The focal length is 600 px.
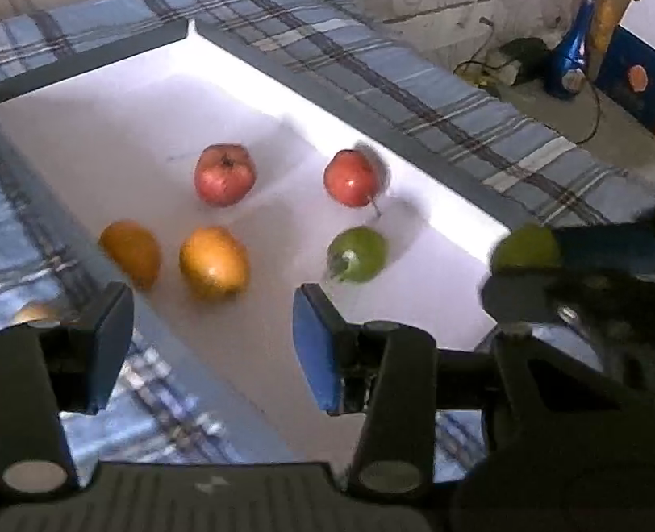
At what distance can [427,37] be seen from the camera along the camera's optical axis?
1.045 meters

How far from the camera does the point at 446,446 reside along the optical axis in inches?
9.89

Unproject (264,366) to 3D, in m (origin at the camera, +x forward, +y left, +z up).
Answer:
(0.266, 0.027, -0.045)

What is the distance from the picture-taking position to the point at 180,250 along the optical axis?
0.303m

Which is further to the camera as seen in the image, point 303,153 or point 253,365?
point 303,153

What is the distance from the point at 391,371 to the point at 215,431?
0.167 meters

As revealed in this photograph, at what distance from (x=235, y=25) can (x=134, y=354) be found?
0.325 metres

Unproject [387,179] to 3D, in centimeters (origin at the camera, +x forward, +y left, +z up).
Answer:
(35.1, -3.6, 5.0)

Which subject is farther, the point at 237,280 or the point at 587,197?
the point at 587,197

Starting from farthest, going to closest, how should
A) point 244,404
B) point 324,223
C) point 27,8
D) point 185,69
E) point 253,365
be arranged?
1. point 27,8
2. point 185,69
3. point 324,223
4. point 253,365
5. point 244,404

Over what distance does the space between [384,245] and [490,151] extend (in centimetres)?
16.3

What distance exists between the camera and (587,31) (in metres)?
1.138

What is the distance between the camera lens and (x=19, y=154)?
0.905 ft

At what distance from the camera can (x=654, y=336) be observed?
13.9cm

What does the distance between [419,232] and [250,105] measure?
0.151m

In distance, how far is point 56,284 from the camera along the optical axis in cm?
28.0

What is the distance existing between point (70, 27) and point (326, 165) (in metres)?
0.254

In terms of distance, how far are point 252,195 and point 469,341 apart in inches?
5.75

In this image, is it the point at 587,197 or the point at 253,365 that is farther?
the point at 587,197

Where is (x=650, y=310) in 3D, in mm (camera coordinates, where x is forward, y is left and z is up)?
(146, -87, -15)

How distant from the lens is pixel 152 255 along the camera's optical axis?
0.889 ft

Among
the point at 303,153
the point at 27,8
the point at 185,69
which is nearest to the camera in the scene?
the point at 303,153

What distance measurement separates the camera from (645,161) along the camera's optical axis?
3.805ft
